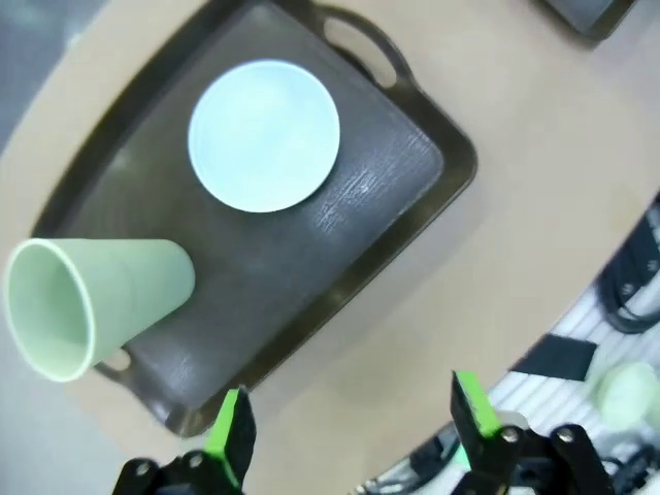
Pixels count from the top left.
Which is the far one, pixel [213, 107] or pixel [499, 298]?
Pixel [499, 298]

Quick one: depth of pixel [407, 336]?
32.3 centimetres

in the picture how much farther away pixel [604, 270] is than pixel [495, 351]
10.3 centimetres

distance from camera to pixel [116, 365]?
32.9 centimetres

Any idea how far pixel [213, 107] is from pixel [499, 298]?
28.7 centimetres

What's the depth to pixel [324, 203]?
31.1 centimetres

